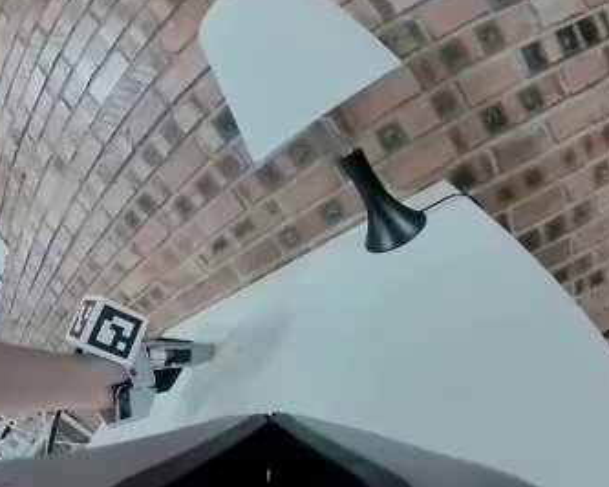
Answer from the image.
white shade (x, y):
304,54
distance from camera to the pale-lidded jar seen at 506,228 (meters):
Can't see any pale-lidded jar.
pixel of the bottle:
Bottle not visible.
depth of the table seen at 469,326 (meters):
0.21
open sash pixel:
Not found.
